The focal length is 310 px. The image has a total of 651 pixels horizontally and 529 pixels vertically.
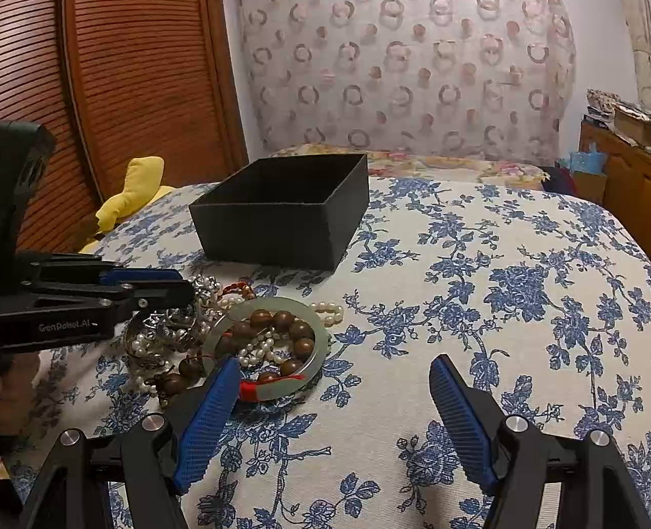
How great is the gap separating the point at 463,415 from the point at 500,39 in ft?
7.228

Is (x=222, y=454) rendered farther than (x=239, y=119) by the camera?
No

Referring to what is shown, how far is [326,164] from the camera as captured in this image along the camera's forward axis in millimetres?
316

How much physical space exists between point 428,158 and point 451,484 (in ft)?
4.503

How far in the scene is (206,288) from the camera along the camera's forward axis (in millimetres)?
225

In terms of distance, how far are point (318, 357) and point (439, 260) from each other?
13.1cm

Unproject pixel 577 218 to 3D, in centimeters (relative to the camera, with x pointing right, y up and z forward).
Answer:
(27.9, 5.6, 26.3)

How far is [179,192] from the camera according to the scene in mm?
485

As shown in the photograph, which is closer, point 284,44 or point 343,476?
point 343,476

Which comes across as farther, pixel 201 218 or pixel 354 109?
pixel 354 109

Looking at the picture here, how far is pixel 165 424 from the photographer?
68 millimetres

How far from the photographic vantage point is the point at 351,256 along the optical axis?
0.253 m

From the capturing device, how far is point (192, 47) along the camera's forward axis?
100.5 centimetres

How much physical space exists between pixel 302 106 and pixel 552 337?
2.279m

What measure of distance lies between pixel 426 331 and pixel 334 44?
218.4 cm

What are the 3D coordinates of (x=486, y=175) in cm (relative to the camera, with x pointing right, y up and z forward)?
(64.5, 36.7, 111.1)

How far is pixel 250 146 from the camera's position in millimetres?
2274

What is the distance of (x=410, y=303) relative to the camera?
0.199 meters

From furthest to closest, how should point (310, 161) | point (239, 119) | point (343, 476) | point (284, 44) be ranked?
point (239, 119) → point (284, 44) → point (310, 161) → point (343, 476)

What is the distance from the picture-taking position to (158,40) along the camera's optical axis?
829mm

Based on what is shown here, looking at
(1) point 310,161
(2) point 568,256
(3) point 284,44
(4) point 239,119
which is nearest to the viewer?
(2) point 568,256

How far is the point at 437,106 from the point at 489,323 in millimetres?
2037

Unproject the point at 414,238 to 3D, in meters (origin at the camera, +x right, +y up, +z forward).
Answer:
(0.077, 0.023, 0.265)
